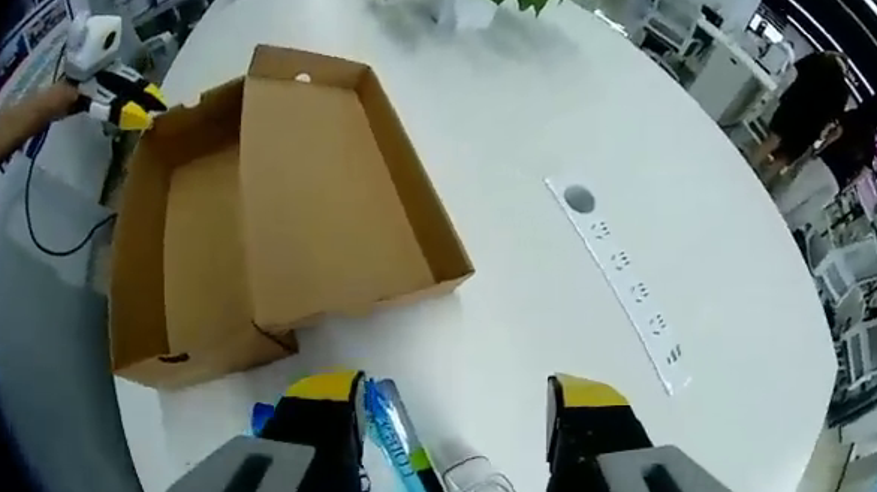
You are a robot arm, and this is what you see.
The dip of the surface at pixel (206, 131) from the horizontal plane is 89°.
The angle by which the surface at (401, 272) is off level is 32°.
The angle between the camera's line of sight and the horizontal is 63°.
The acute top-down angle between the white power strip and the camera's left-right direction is 66°.
